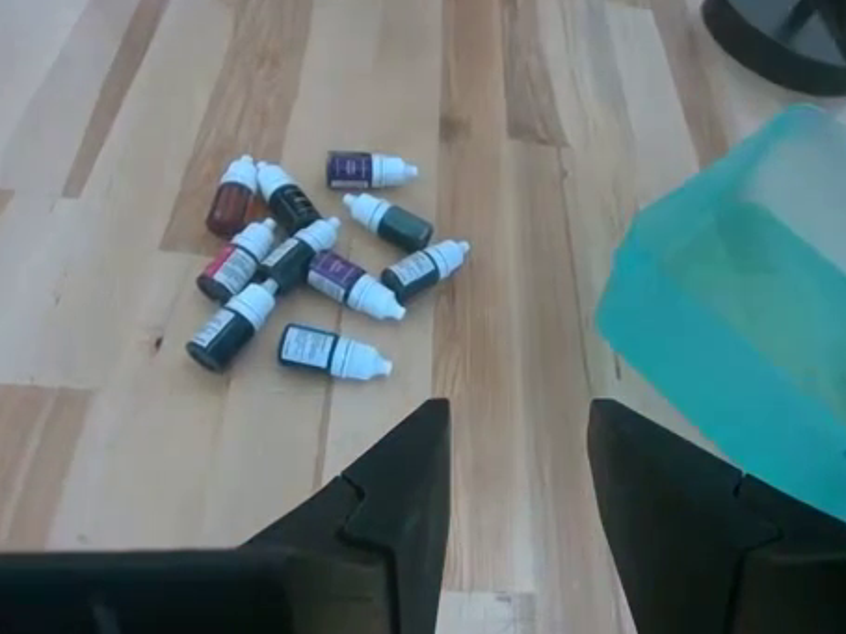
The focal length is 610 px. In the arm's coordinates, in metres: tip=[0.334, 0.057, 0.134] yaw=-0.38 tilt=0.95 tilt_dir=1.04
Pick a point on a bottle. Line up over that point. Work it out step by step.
Bottle: at (383, 218)
Spot straight below the gripper: (409, 571)
Error right in the image ≈ -0.023 m
Error up in the image ≈ 0.162 m
Image right, in the arm's axes = (cos(yaw), sin(yaw)) = (cos(-0.38), sin(-0.38)) = (0.929, -0.371)
Image up, in the arm's axes = (-sin(yaw), cos(yaw)) = (0.371, 0.929)
Move = error right · image right + error up · image up = -0.023 · (0.929, -0.371) + 0.162 · (0.371, 0.929) = (0.039, 0.159) m
Target = tip + move = (0.334, 0.057) + (0.039, 0.159) = (0.373, 0.216) m
Distance to move = √(0.039² + 0.159²) = 0.164 m
Already lined up (within 0.02 m)? 0.164 ≥ 0.02, so no
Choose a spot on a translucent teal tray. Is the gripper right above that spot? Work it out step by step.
Translucent teal tray: at (802, 248)
Spot straight below the gripper: (409, 571)
Error right in the image ≈ 0.236 m
Error up in the image ≈ 0.197 m
Image right, in the arm's axes = (cos(yaw), sin(yaw)) = (cos(-0.38), sin(-0.38)) = (0.929, -0.371)
Image up, in the arm's axes = (-sin(yaw), cos(yaw)) = (0.371, 0.929)
Move = error right · image right + error up · image up = 0.236 · (0.929, -0.371) + 0.197 · (0.371, 0.929) = (0.292, 0.095) m
Target = tip + move = (0.334, 0.057) + (0.292, 0.095) = (0.626, 0.152) m
Distance to move = √(0.292² + 0.095²) = 0.307 m
Lined up (within 0.02 m)? 0.307 ≥ 0.02, so no
